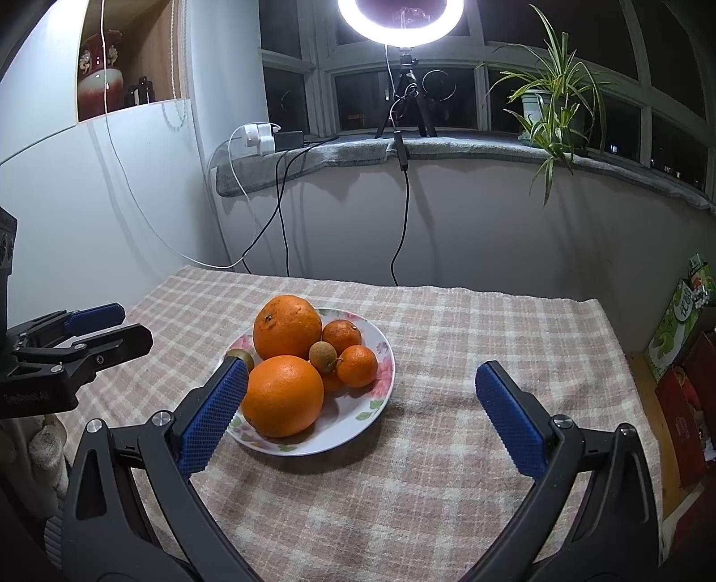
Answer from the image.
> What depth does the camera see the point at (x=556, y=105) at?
approx. 0.267 metres
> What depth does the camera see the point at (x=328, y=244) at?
approx. 0.588 metres
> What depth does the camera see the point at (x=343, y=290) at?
approx. 0.409 metres
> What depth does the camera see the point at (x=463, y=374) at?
approx. 0.256 metres
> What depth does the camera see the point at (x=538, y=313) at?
approx. 0.311 metres
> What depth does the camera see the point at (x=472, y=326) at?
approx. 0.313 metres
